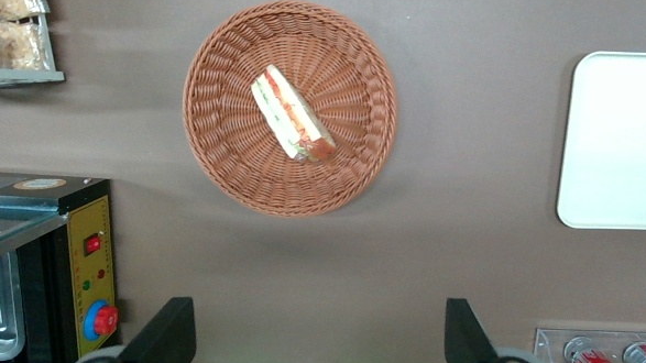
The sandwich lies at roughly 0.518 m from the camera.
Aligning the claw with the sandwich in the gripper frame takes 0.050 m left and 0.033 m up.
